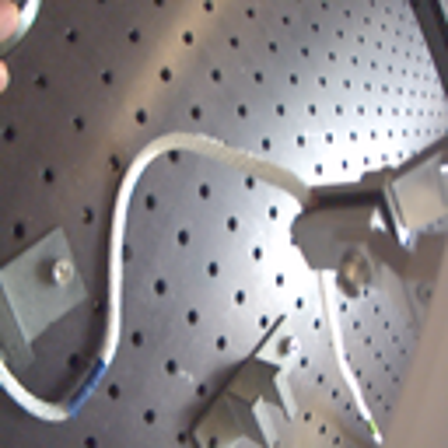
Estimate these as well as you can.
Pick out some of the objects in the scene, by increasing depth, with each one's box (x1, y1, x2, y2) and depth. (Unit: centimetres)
gray metal bracket: [0, 231, 88, 371], 15.6 cm
white cable: [0, 133, 308, 424], 17.5 cm
gray metal bracket: [192, 318, 298, 448], 21.8 cm

